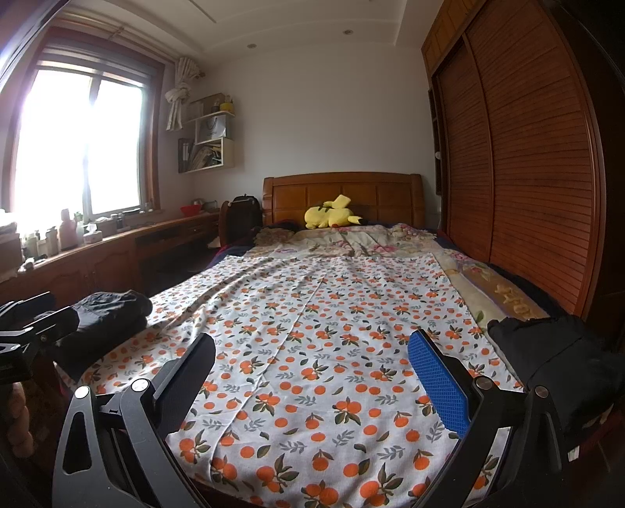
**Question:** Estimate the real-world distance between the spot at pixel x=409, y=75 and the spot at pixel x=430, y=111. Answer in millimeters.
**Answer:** 440

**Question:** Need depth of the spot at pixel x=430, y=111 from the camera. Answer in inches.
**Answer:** 69.4

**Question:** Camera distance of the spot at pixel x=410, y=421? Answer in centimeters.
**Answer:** 28.5

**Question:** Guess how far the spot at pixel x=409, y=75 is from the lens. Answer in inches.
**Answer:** 65.8

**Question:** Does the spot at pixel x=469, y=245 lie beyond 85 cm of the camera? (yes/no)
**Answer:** Yes.

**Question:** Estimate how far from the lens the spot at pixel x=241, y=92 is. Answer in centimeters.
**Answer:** 197.5

